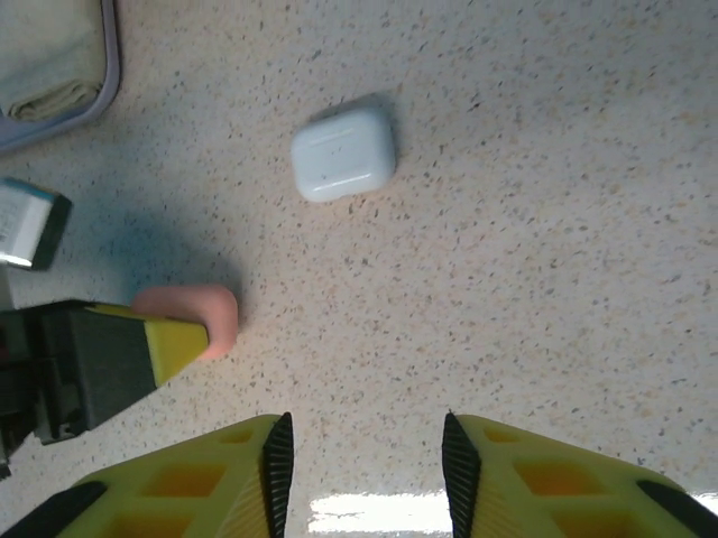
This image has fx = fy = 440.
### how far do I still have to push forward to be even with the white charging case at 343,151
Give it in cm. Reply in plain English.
Projected onto the approach axis, the distance from the fingertips to the white charging case at 343,151 comes to 16.9 centimeters.

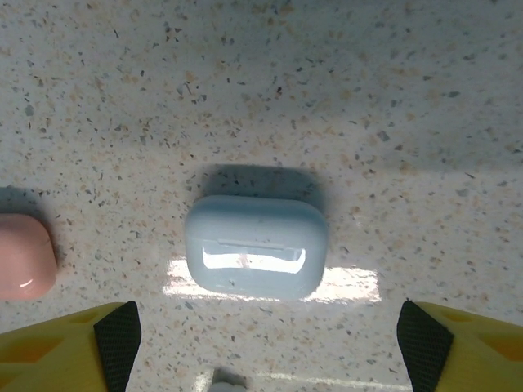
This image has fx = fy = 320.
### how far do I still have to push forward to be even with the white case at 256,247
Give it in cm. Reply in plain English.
Projected onto the approach axis, the distance from the fingertips to the white case at 256,247 comes to 3.6 centimeters.

